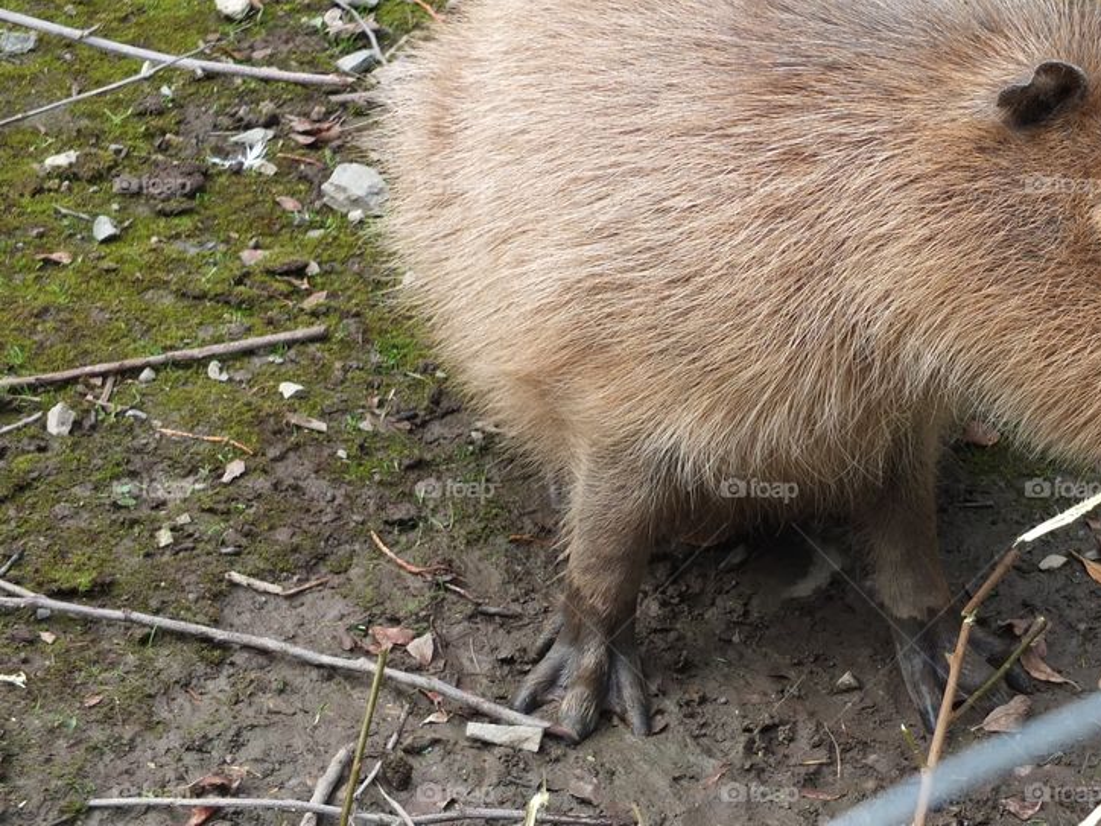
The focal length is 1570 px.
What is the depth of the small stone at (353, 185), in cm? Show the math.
Edges: (320, 190), (386, 190)
Physical span ≈ 22.2 cm
Span in the image = 386 - 320 = 66 px
Depth = focal length * physical span / span in the image = 1570 * 22.2 / 66 = 528.1 cm
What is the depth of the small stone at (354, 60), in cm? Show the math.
Edges: (338, 69), (376, 52)
Physical span ≈ 15.1 cm
Span in the image = sqrt((376 - 338)^2 + (69 - 52)^2) = 42 px
Depth = focal length * physical span / span in the image = 1570 * 15.1 / 42 = 564.5 cm
